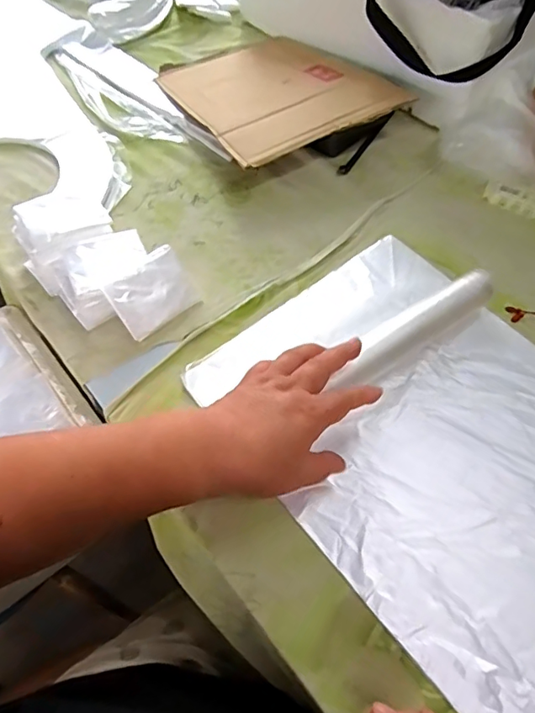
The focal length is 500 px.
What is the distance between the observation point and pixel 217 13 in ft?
2.93

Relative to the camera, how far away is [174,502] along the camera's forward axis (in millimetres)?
338

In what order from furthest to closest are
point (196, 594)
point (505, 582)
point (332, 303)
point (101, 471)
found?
point (332, 303)
point (196, 594)
point (505, 582)
point (101, 471)

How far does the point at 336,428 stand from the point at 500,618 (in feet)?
0.64

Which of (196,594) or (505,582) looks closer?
(505,582)

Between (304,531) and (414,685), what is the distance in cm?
13.2

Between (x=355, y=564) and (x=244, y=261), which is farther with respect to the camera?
(x=244, y=261)

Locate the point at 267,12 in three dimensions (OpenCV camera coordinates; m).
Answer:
(-0.001, -0.607, 0.881)

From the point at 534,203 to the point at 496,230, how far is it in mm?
62

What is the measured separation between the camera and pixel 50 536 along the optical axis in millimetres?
307

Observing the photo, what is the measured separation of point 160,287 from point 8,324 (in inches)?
8.73

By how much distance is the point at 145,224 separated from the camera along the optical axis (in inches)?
24.03

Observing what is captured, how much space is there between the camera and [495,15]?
57.9 centimetres

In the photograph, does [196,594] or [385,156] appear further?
[385,156]

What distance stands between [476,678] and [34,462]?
34.8cm

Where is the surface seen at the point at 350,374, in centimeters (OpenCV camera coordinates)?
(7.7, 1.7, 46.5)

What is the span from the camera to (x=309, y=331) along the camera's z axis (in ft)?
1.73

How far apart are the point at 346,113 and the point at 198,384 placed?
399mm

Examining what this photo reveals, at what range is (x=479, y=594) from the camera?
39.7 centimetres

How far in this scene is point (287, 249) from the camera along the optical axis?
0.58m

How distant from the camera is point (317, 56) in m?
0.75

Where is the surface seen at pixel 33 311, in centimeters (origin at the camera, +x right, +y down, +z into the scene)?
(-25.7, -4.9, 54.8)

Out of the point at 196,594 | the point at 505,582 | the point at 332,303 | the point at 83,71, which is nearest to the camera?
the point at 505,582
